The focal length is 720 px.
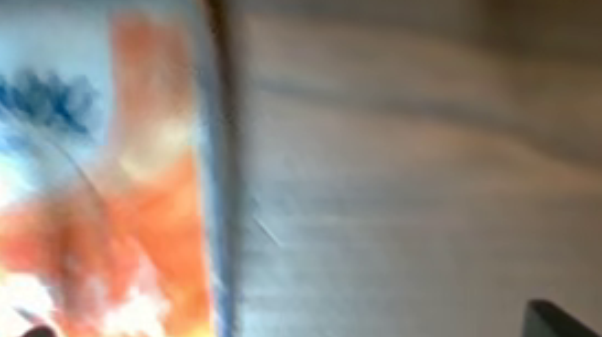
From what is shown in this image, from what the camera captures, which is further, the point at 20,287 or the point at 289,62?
the point at 289,62

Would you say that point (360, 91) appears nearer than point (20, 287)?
No

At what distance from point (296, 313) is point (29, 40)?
81 mm

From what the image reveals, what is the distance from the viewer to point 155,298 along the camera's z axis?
0.105m

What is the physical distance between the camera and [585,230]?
0.476 ft

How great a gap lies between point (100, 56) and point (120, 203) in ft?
0.068

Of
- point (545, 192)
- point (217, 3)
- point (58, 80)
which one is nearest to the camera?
point (58, 80)

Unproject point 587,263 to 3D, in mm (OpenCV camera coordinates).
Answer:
(58, 19, 149)

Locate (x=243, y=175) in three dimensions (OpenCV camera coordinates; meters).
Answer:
(-0.011, 0.001, 0.132)

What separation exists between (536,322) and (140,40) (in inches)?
2.44

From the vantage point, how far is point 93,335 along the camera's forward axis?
0.106 m

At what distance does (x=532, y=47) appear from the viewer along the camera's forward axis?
127 millimetres

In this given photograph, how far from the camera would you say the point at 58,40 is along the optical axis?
0.090 metres

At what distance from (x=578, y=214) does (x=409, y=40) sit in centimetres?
5.1

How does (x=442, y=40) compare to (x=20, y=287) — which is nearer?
(x=20, y=287)

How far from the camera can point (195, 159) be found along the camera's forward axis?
3.89 inches

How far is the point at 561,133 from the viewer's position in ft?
0.443

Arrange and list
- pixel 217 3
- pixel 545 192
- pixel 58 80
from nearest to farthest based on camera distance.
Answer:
pixel 58 80 → pixel 217 3 → pixel 545 192

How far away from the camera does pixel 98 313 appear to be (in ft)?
0.342

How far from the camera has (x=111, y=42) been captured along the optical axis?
0.091 meters

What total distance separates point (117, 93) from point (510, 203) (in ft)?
0.270

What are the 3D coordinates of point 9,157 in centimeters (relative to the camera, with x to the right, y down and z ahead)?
(-3.8, -0.2, 9.3)
